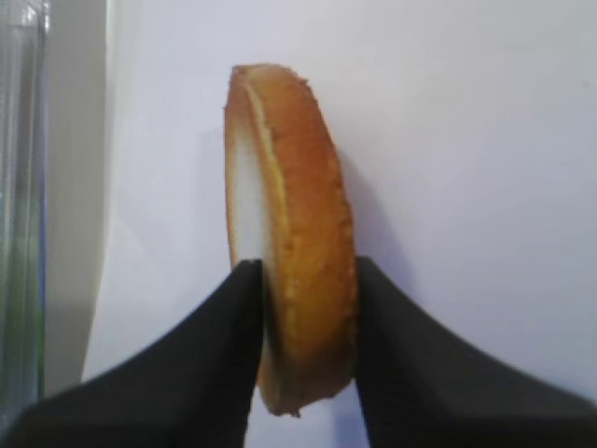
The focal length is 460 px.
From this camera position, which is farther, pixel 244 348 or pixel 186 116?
pixel 186 116

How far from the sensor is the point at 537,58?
6.46 inches

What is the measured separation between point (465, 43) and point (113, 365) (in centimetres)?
19.5

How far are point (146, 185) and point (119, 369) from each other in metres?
0.14

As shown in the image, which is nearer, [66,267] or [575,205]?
[575,205]

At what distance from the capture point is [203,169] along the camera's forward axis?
19.0 centimetres

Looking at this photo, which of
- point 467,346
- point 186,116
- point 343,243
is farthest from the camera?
point 186,116

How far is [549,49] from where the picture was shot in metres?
0.16

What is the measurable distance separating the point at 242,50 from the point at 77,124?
74mm

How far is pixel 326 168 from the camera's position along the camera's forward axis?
0.10 metres

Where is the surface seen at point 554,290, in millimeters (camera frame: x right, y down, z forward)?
(92, 32, 167)

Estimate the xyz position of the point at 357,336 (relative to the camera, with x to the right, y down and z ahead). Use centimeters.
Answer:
(1.3, 3.0, 10.2)

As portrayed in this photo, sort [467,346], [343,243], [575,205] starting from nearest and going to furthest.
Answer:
[467,346], [343,243], [575,205]

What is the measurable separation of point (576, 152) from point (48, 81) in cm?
19.6

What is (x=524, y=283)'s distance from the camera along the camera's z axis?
0.17 meters

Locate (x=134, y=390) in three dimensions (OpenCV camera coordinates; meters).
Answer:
(-0.022, 0.025, 0.061)

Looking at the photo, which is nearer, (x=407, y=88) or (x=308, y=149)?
(x=308, y=149)

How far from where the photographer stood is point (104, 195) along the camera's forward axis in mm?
201

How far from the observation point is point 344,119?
7.01 inches

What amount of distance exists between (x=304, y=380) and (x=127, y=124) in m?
0.14

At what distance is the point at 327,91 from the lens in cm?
17.9

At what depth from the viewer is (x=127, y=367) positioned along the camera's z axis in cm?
6.9

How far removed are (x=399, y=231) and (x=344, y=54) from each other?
0.235ft
